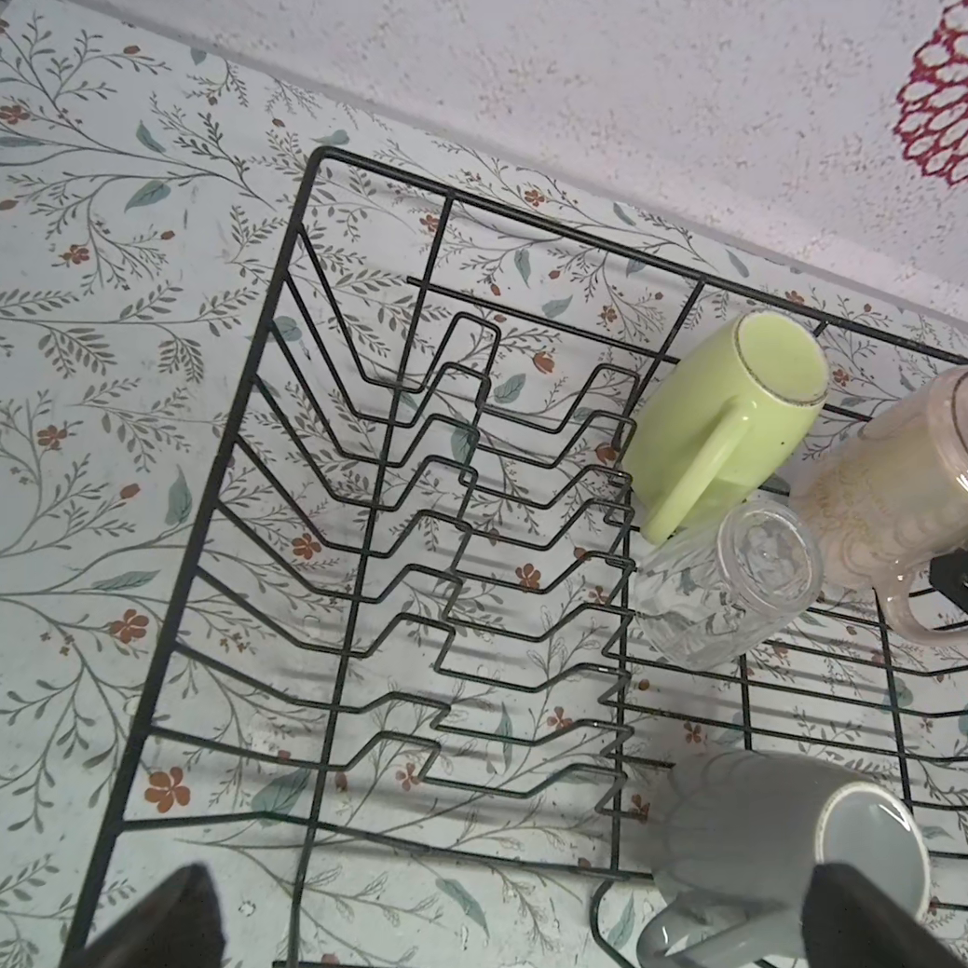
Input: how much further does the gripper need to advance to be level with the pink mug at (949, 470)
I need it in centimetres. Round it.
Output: about 22 centimetres
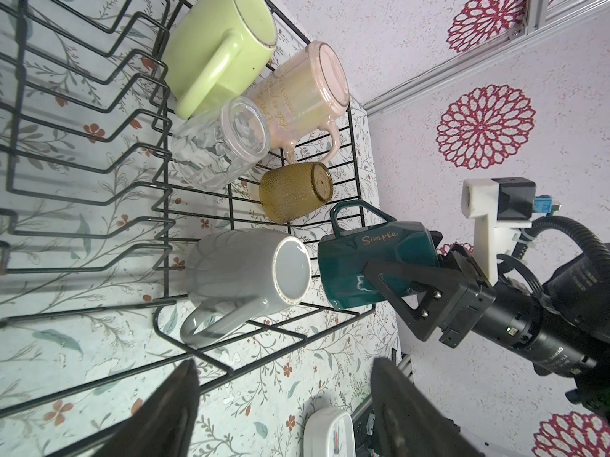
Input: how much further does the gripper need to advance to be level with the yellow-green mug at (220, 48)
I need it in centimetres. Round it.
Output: about 19 centimetres
